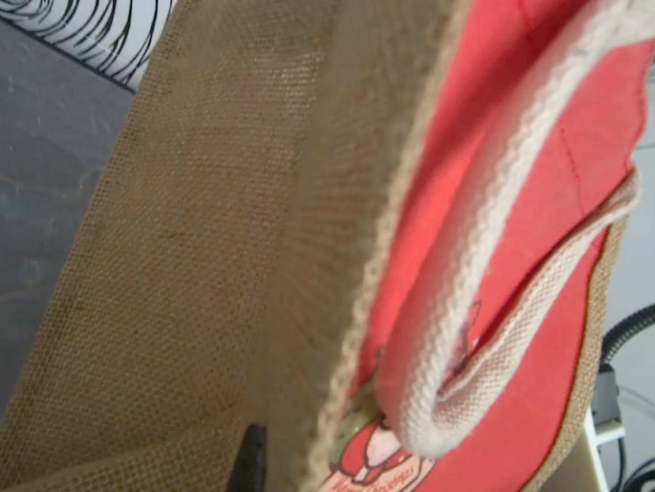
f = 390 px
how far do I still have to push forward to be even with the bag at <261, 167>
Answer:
about 70 millimeters
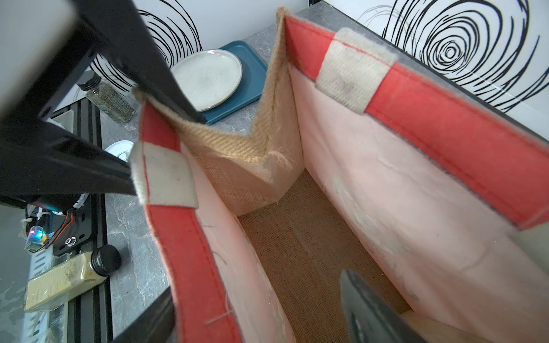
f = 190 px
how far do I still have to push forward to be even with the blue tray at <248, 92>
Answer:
about 413 millimeters
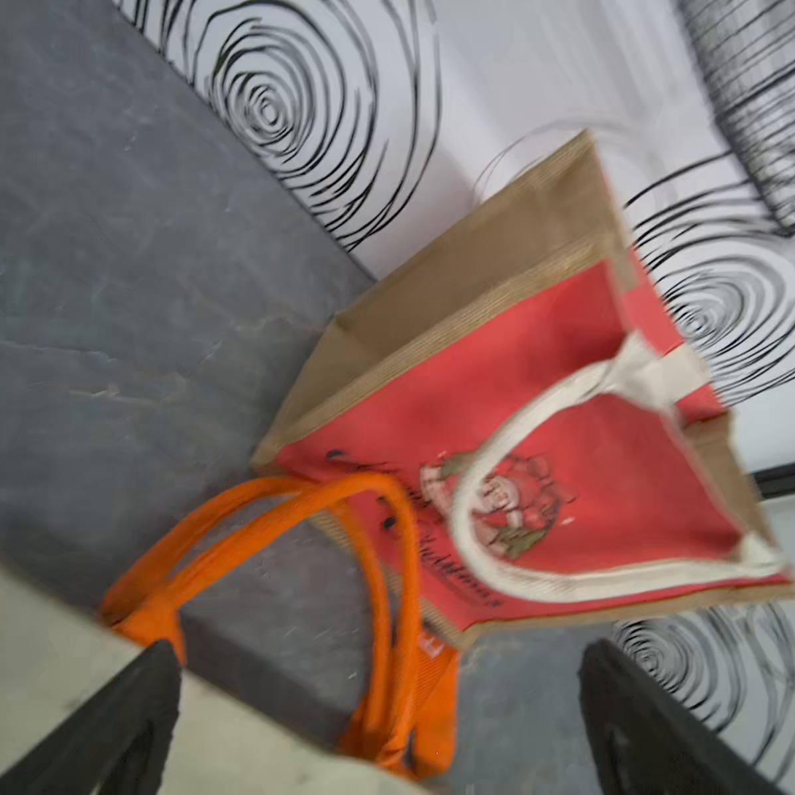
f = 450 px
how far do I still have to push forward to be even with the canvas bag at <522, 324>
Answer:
about 134 millimeters
